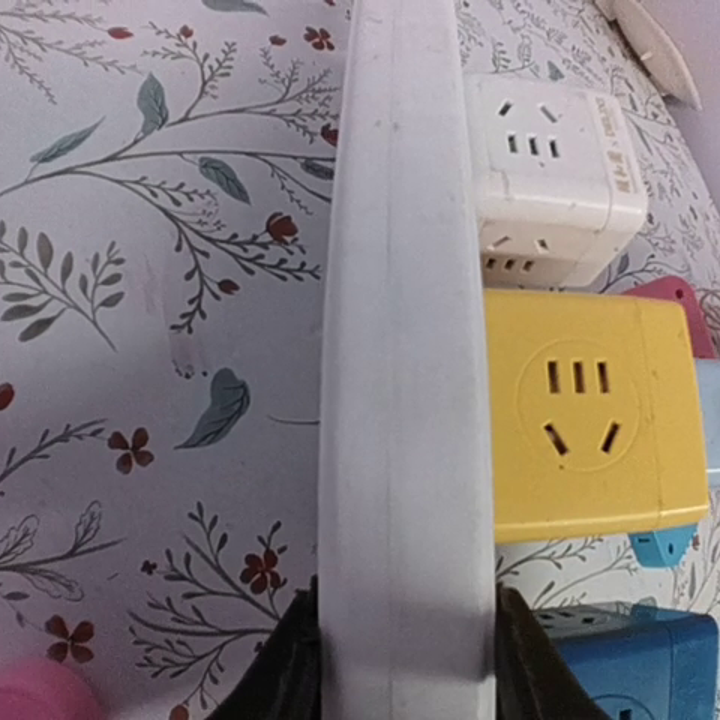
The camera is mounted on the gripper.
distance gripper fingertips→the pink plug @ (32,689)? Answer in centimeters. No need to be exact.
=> Roughly 10 centimeters.
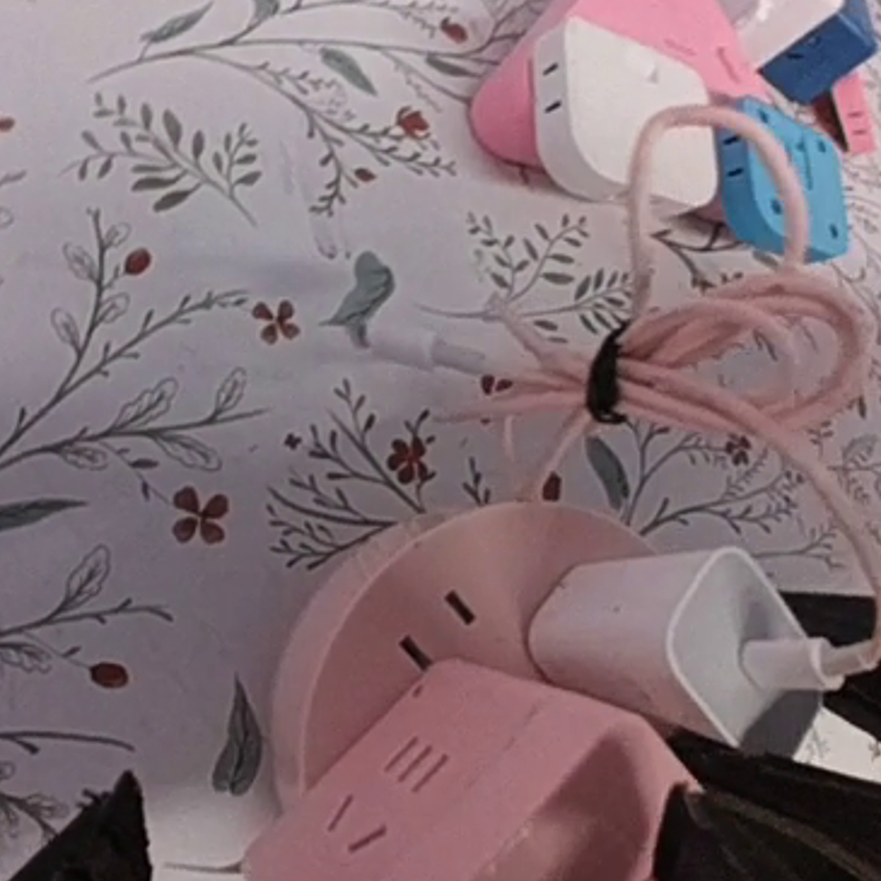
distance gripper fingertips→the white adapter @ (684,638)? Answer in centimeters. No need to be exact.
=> Roughly 6 centimeters.
